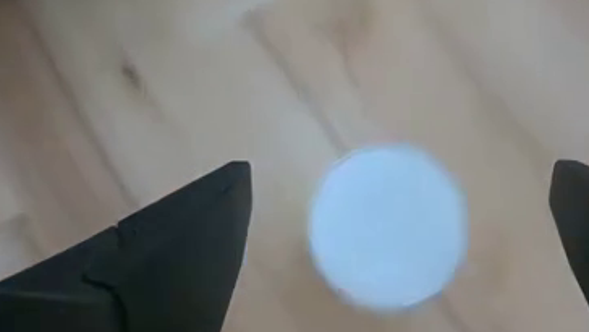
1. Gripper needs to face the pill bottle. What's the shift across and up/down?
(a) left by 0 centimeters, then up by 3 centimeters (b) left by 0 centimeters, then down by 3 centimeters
(b)
